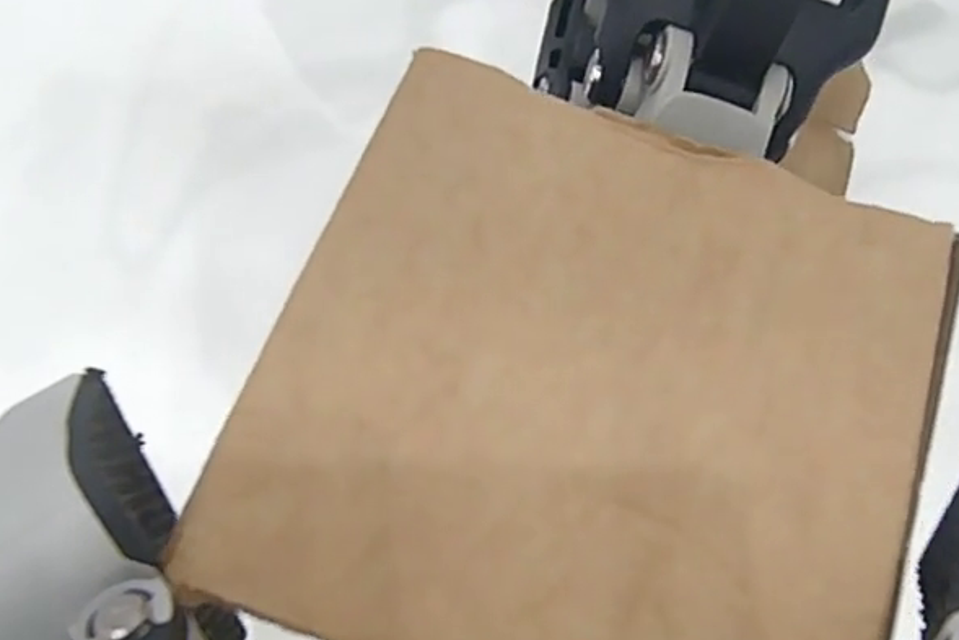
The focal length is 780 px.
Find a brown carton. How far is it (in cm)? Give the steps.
Pixel: (575, 435)
Opposite edges: (283, 313), (909, 531)
Span in the image = √((909 − 283)² + (531 − 313)²) = 663 px
True span ≈ 7.9 cm
Distance from the camera = focal length × true span ÷ span in the image = 780 × 7.9 ÷ 663 = 9.3 cm
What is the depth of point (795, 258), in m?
0.103
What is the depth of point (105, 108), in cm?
19.6
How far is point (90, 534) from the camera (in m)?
0.080
